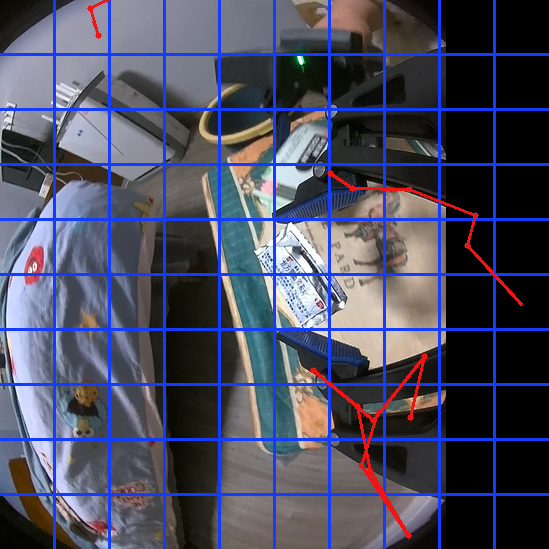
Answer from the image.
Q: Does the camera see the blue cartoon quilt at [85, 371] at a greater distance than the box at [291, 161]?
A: Yes
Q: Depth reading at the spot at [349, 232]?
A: 24 centimeters
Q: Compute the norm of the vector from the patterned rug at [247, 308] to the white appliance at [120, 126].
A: 87 centimeters
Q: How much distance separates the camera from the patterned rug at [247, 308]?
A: 29 centimeters
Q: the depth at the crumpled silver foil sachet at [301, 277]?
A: 11 centimeters
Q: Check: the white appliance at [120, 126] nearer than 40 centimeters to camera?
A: No
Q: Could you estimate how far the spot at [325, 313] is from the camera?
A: 11 centimeters
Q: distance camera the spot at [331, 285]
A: 11 centimeters
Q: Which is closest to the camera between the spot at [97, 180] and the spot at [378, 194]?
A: The spot at [378, 194]
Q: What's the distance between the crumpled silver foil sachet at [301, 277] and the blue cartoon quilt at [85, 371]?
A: 42 centimeters
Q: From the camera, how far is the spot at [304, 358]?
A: 9 centimeters
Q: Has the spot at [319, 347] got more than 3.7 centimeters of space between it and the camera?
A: Yes
